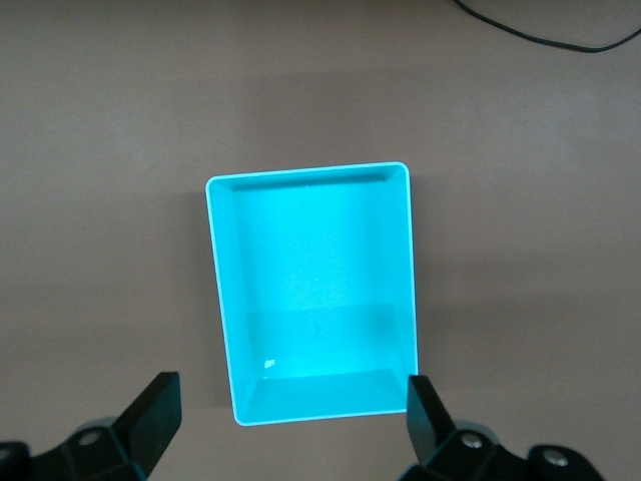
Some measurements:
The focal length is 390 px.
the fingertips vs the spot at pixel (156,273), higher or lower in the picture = lower
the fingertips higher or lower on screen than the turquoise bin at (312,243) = lower
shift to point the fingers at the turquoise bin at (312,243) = right 0.0 cm, then up 1.2 cm
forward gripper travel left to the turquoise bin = 40.6 cm
